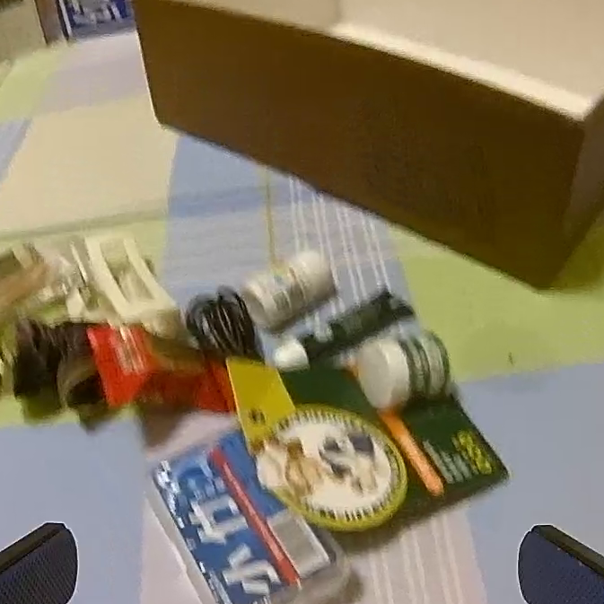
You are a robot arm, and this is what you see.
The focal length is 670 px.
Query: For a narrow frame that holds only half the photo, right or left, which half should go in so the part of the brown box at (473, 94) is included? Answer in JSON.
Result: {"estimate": "right"}
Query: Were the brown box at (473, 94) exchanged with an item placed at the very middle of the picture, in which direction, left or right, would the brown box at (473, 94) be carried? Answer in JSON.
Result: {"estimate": "left"}
